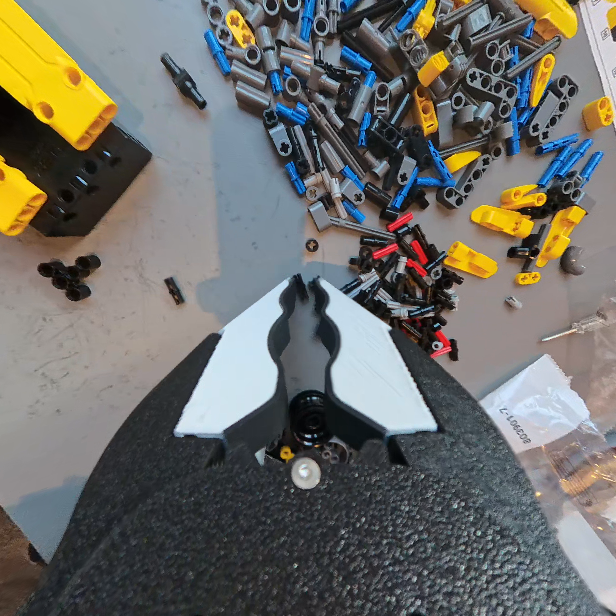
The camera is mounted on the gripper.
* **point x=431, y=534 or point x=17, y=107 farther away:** Point x=17, y=107.
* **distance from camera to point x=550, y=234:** 169mm.
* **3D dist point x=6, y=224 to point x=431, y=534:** 169mm.
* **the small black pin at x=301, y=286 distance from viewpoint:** 157mm.
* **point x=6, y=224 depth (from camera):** 103mm.
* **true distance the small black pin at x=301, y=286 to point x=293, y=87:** 99mm.
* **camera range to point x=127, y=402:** 165mm.
